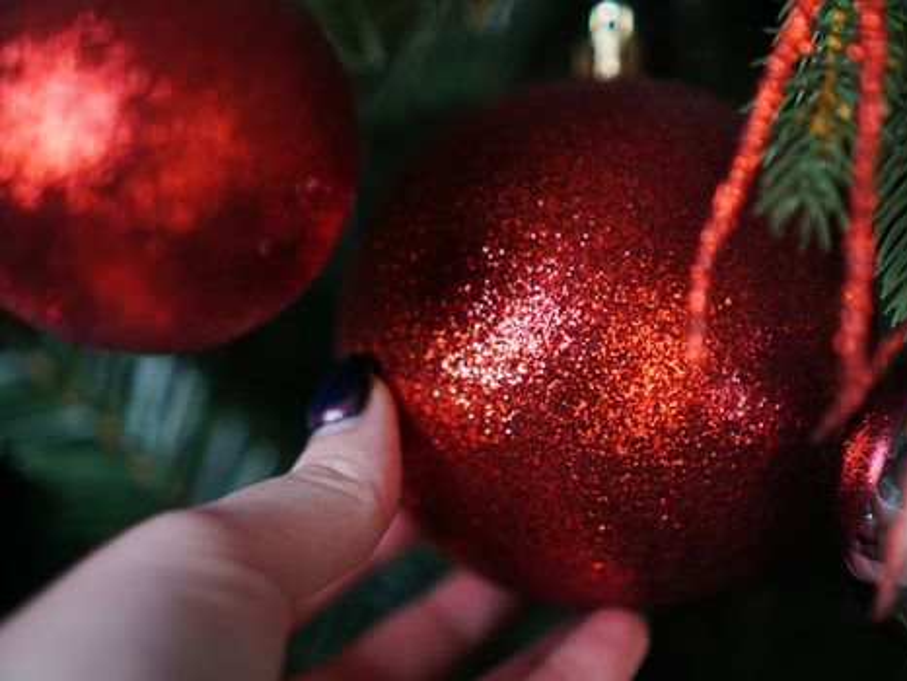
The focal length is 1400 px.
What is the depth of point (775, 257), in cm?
21.0
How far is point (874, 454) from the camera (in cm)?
20.2
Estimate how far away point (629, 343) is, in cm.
20.6
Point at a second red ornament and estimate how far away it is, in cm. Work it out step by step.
Pixel: (594, 349)
Opposite edges: (501, 104), (688, 594)
Size in pixels = sqrt((688 - 501)^2 + (594 - 104)^2) = 524 px
Physical size ≈ 8.0 cm
Distance from the camera = focal length * physical size / size in pixels = 1400 * 8.0 / 524 = 21.4 cm
